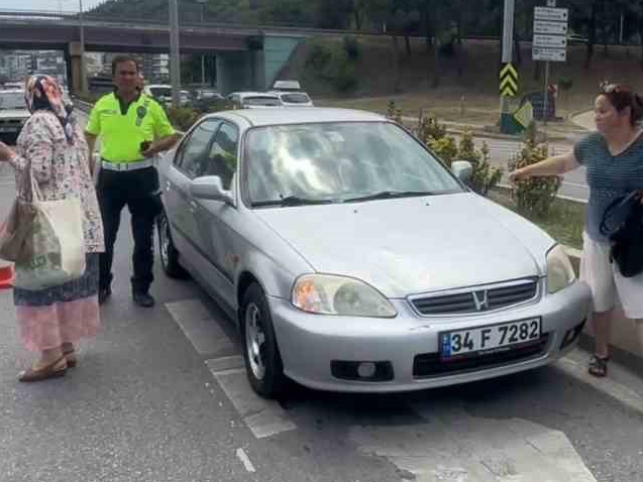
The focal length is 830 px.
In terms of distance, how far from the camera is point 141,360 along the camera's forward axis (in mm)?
5231

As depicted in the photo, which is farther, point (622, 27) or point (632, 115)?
point (622, 27)

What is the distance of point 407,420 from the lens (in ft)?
13.9

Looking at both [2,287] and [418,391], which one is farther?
[2,287]

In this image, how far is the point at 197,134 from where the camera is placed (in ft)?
22.1

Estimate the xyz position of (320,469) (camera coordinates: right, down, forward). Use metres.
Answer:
(0.00, 1.01, 3.74)

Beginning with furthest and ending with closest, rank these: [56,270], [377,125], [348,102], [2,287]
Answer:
1. [348,102]
2. [2,287]
3. [377,125]
4. [56,270]

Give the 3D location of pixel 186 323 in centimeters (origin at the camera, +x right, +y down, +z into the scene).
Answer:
(-94, 58, 596)

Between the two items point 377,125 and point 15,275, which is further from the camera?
point 377,125

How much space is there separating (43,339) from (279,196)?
1.57 m

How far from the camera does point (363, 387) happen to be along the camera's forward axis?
3.90m

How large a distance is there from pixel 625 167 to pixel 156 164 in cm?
403

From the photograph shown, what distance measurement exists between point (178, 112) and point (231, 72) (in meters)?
57.6

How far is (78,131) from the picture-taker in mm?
5112

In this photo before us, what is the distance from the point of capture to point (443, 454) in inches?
151

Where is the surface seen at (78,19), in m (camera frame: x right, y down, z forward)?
(-17.69, -16.23, 61.50)

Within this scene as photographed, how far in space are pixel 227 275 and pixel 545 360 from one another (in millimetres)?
1938

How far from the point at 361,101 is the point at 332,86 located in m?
6.87

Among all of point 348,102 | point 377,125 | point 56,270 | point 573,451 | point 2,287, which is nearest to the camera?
point 573,451

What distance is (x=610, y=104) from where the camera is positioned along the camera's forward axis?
4.21 meters

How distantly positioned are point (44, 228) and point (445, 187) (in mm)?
2381

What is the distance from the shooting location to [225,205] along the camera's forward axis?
5.13m

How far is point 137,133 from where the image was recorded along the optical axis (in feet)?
20.2
